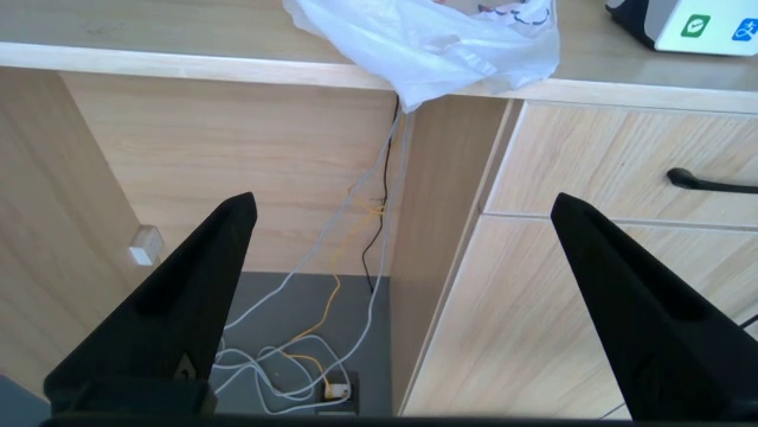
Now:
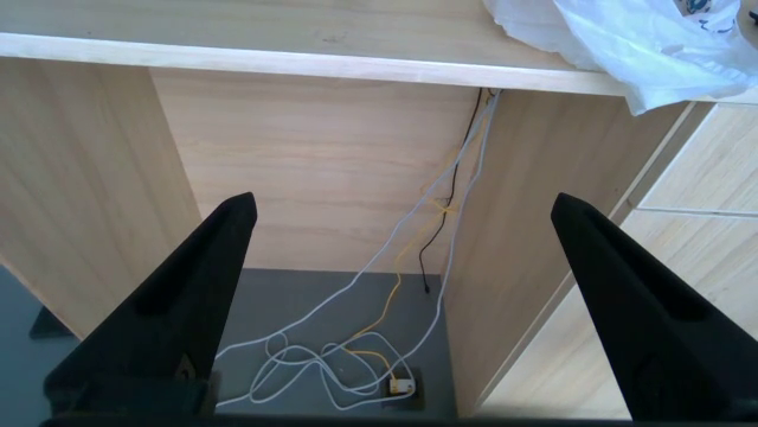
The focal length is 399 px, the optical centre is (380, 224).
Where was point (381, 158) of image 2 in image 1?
[310, 157]
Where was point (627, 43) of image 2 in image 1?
[366, 32]
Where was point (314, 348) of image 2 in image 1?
[250, 351]
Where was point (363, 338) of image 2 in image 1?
[302, 341]
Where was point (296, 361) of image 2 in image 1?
[231, 364]
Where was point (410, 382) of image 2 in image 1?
[346, 387]
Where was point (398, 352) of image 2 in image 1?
[337, 356]
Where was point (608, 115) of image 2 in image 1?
[469, 114]
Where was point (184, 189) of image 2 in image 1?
[110, 188]
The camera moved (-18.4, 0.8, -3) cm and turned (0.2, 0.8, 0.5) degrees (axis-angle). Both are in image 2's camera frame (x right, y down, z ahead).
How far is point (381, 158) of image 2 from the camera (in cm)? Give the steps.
Same point in image 1: (310, 157)
Lens distortion: small
Without the rotation = (310, 157) rotated by (-0.2, -0.8, -0.5) degrees = (304, 159)
Parallax in x = 304 - 381 = -77 px
Pixels from centre = 304 - 380 = -76 px
Depth = (focal length * move right - pixels from centre * move ahead) / parallax = (399 * (-18.4) - (-76) * (-3)) / (-77) = (-7341.6 - 228) / (-77) = -7569.6 / (-77) = 98.3 cm
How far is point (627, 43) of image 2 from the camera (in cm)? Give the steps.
Same point in image 1: (366, 32)
Lens distortion: small
Without the rotation = (366, 32) rotated by (-0.2, -0.8, -0.5) degrees = (359, 34)
Parallax in x = 359 - 627 = -268 px
Pixels from centre = 359 - 380 = -21 px
Depth = (focal length * move right - pixels from centre * move ahead) / parallax = (399 * (-18.4) - (-21) * (-3)) / (-268) = (-7341.6 - 63) / (-268) = -7404.6 / (-268) = 27.6 cm
